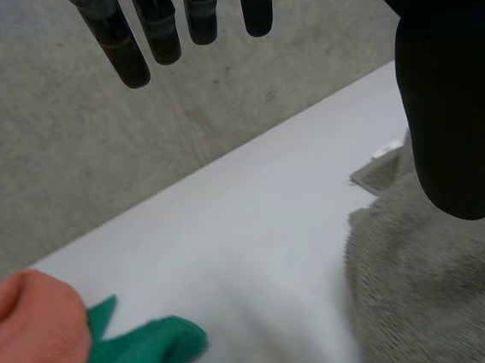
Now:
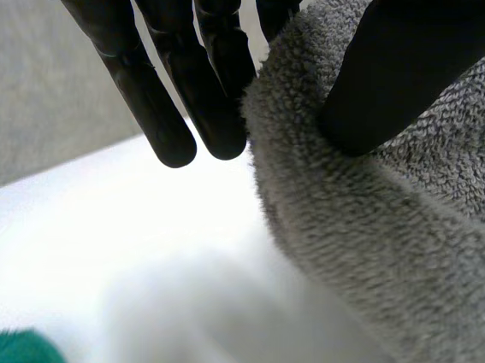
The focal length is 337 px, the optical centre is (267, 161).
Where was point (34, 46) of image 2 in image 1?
[117, 105]
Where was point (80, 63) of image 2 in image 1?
[152, 112]
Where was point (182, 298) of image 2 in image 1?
[281, 283]
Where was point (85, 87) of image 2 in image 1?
[157, 132]
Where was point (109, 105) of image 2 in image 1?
[178, 144]
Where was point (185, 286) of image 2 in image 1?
[281, 274]
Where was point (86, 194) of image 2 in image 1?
[175, 219]
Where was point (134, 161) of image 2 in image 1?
[208, 188]
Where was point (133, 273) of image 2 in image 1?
[235, 272]
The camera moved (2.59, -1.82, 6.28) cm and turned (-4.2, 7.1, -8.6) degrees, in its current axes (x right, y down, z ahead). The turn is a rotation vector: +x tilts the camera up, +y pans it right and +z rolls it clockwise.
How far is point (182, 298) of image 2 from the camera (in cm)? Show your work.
Same point in image 1: (281, 283)
Lens distortion: small
Without the rotation = (281, 283) rotated by (4.2, -7.1, 8.6) degrees = (223, 254)
Disparity in y = 254 − 298 = -44 px
Pixels from centre = 254 − 161 = 93 px
Depth = (focal length × move down − pixels from centre × move ahead) ÷ disparity = (337 × (-1.82) − 93 × 6.28) ÷ (-44) = (-613.34 − 584.04) ÷ (-44) = -1197.38 ÷ (-44) = 27.2 cm
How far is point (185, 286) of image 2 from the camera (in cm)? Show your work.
Same point in image 1: (281, 274)
Lens distortion: small
Without the rotation = (281, 274) rotated by (4.2, -7.1, 8.6) degrees = (224, 245)
Disparity in y = 245 − 286 = -41 px
Pixels from centre = 245 − 161 = 84 px
Depth = (focal length × move down − pixels from centre × move ahead) ÷ disparity = (337 × (-1.82) − 84 × 6.28) ÷ (-41) = (-613.34 − 527.52) ÷ (-41) = -1140.86 ÷ (-41) = 27.8 cm
